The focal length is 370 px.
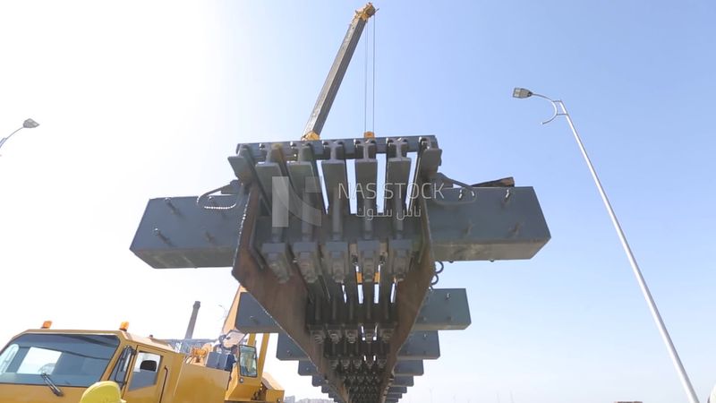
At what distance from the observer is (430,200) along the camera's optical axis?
3932mm

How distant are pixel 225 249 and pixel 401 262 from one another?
1.87 metres

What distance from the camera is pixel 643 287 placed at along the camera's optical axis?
23.2 ft

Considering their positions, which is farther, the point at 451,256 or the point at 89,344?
the point at 89,344

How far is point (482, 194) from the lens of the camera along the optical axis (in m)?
4.05

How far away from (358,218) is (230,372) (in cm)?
630

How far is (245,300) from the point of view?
7219mm

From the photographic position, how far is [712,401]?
542 centimetres

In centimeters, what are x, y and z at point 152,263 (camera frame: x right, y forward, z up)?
(-232, 420, -70)

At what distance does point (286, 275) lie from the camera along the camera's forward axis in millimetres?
4176

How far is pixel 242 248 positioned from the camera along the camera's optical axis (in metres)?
3.48

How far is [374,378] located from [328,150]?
9.46m

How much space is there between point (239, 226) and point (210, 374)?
4627 millimetres

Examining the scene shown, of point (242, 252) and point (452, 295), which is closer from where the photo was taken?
point (242, 252)

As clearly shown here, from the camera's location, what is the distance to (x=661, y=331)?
6.59 metres

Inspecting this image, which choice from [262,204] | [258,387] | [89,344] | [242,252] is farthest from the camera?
[258,387]

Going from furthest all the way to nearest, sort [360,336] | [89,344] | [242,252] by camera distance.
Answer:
[360,336]
[89,344]
[242,252]

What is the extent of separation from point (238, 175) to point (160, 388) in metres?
3.94

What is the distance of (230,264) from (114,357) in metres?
2.32

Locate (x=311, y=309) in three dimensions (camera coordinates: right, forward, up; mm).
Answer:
(-803, 6363, -1843)

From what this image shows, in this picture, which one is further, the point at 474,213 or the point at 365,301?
the point at 365,301

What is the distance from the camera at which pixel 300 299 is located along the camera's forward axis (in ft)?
19.0

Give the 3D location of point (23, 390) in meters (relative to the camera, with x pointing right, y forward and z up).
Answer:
(-4.05, 4.51, -2.29)
